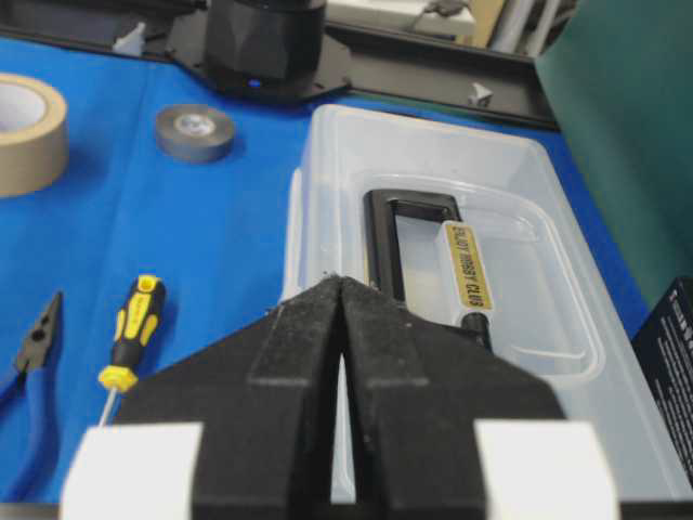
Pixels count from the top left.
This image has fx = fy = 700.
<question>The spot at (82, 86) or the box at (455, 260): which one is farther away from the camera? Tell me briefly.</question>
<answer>The spot at (82, 86) is further.</answer>
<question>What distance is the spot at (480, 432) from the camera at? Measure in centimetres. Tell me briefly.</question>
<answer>8.4 centimeters or so.</answer>
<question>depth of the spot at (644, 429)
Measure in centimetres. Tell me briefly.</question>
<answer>Estimated at 33.6 centimeters.</answer>
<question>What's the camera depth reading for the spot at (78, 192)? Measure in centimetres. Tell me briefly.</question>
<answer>Its depth is about 51.8 centimeters.</answer>
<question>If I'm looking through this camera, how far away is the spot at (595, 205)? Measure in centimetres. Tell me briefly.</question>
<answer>The depth is 62.2 centimeters.</answer>
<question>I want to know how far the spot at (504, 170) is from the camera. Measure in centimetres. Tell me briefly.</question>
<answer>Maybe 50.2 centimeters.</answer>
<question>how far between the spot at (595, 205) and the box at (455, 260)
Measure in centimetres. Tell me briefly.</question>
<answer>About 26.2 centimeters apart.</answer>
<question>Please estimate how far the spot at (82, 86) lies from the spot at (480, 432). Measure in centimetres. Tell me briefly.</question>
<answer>Approximately 62.1 centimeters.</answer>
